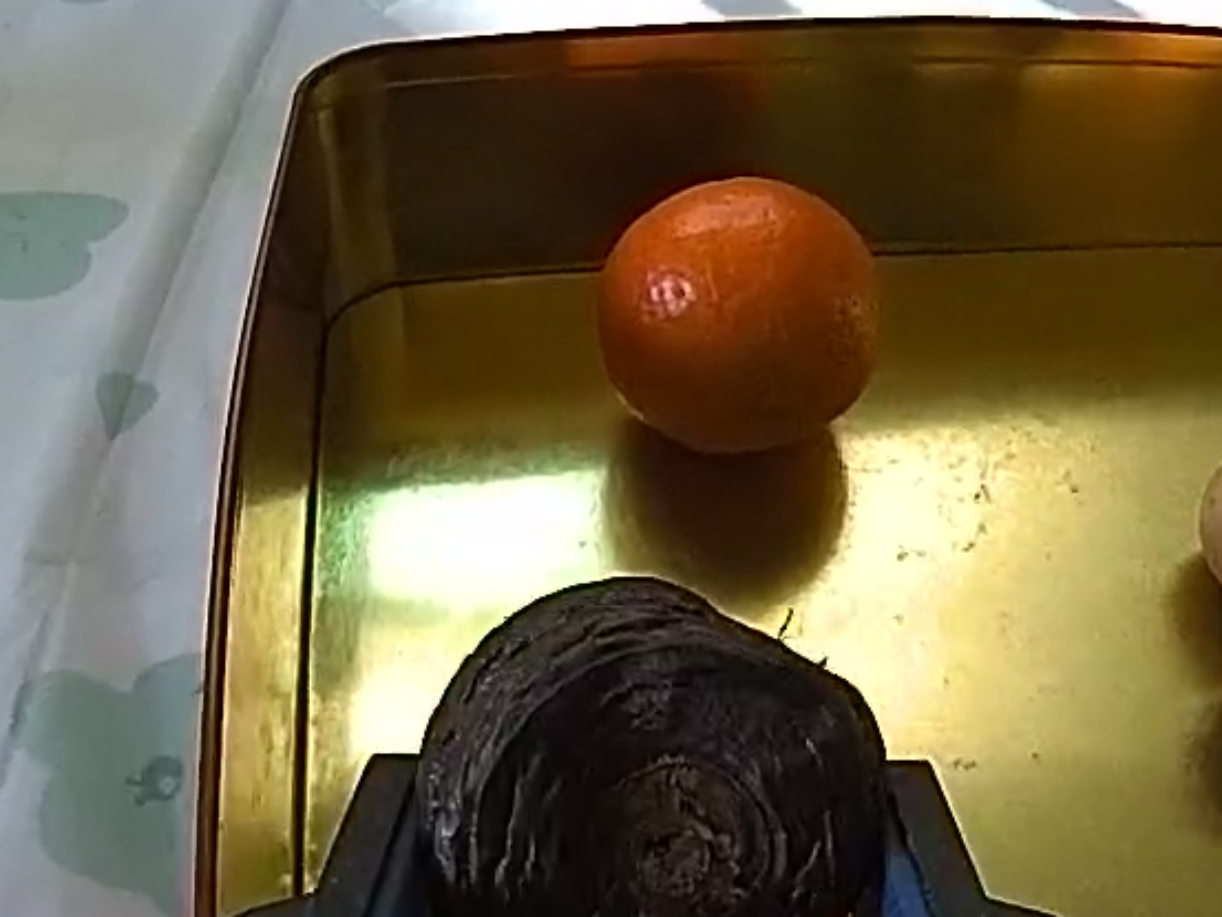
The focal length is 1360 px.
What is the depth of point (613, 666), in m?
0.102
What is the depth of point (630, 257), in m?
0.187
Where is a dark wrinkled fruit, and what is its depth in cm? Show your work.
Pixel: (655, 814)
Endpoints: (423, 818), (883, 776)
Apparent span = sqrt((883 - 423)^2 + (818 - 776)^2) = 462 px
Actual span: about 3.7 cm
Distance = focal length * actual span / apparent span = 1360 * 3.7 / 462 = 10.9 cm
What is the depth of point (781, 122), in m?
0.217
